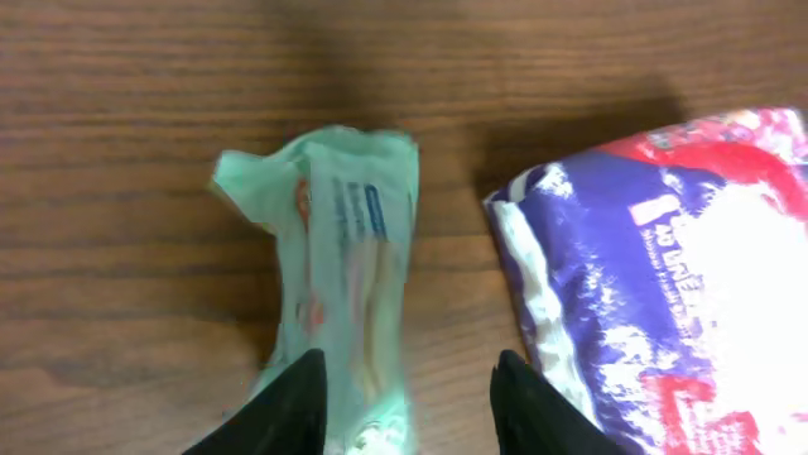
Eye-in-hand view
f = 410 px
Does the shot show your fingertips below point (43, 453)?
no
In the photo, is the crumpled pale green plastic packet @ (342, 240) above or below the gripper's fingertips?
above
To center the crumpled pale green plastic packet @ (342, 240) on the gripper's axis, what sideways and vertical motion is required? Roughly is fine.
left: 0.02m and up: 0.02m
